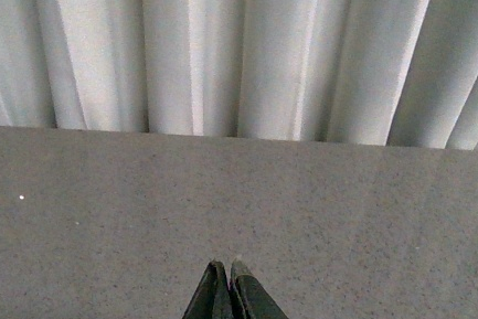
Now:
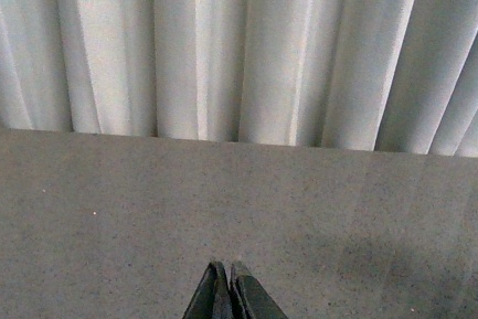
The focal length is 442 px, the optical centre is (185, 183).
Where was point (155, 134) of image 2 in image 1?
[145, 129]
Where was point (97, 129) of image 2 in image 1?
[82, 125]
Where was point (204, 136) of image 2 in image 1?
[200, 130]
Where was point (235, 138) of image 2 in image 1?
[234, 133]
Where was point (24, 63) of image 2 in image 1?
[1, 55]
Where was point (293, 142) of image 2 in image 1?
[297, 137]
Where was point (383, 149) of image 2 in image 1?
[396, 144]
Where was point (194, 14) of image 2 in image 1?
out of view
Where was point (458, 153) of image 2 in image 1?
out of view
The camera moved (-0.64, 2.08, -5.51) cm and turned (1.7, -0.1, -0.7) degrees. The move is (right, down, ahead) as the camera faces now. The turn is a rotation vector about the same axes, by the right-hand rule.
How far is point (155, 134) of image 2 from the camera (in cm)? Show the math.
Match in image 1: (145, 129)
Lens distortion: small
With the camera's turn undone = (145, 129) rotated by (-1.7, 0.1, 0.7) degrees = (146, 142)
Disparity in x = 146 − 155 = -9 px, too small to triangulate
Depth by eye ≈ 71.6 cm
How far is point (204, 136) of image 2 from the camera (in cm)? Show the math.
Match in image 1: (200, 130)
Lens distortion: small
With the camera's turn undone = (200, 130) rotated by (-1.7, 0.1, 0.7) degrees = (201, 143)
Disparity in y = 143 − 136 = 7 px, too small to triangulate
Depth by eye ≈ 70.3 cm
